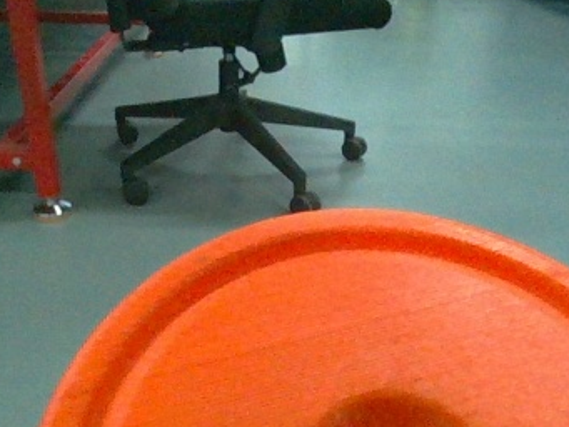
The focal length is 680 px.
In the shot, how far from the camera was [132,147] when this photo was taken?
5.759 feet

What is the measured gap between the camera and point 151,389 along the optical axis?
3.62 inches

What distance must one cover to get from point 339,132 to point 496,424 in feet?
6.085

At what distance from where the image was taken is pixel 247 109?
1.581 meters

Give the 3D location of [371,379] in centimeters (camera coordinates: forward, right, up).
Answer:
(9.3, 1.2, -2.3)

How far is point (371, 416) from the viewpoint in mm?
91

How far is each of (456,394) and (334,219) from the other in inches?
1.16

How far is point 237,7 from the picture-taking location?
4.250ft

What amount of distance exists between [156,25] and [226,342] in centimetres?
133.1

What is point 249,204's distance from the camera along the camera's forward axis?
148.3 centimetres

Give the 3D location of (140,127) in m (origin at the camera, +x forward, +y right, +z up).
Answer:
(1.877, -0.402, 0.238)

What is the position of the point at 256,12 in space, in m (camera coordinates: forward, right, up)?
(1.303, -0.056, 0.380)

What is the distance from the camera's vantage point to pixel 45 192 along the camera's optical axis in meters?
1.365

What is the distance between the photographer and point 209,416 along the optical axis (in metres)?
0.091

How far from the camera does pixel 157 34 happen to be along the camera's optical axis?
54.04 inches
